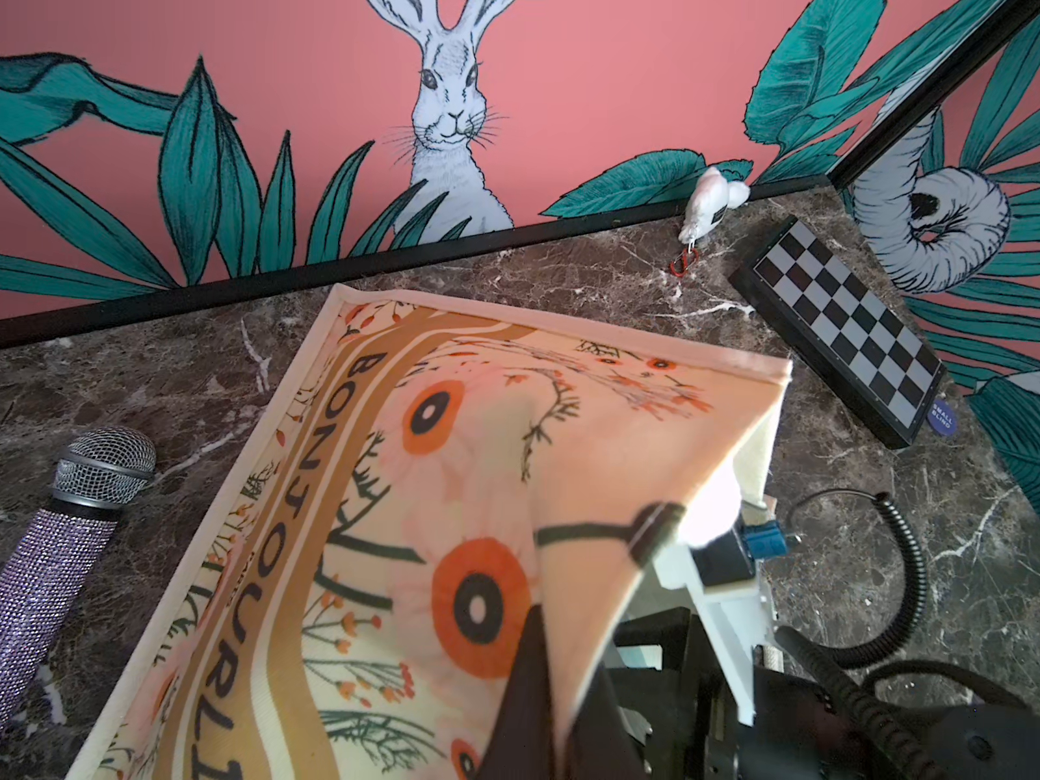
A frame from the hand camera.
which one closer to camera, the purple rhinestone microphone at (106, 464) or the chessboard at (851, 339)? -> purple rhinestone microphone
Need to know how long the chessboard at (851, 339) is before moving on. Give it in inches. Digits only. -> 10.9
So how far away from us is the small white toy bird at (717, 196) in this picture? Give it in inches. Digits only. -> 20.8
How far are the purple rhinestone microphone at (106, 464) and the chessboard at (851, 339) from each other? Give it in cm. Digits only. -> 73.5
